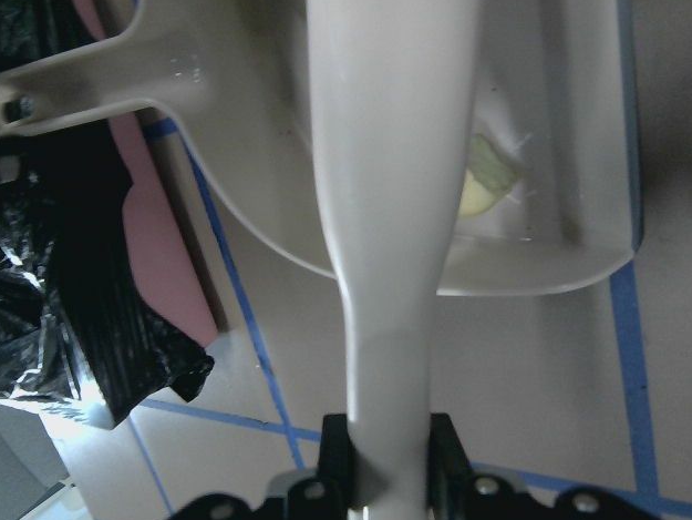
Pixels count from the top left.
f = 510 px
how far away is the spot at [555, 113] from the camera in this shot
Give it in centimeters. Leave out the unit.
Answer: 19
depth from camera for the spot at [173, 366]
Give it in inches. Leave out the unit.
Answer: 13
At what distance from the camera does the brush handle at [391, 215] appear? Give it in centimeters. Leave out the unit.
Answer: 12
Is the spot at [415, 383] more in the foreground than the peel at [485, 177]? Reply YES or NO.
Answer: YES
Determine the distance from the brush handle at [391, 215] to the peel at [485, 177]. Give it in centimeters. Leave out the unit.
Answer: 11
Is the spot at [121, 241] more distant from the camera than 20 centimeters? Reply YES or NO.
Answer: YES
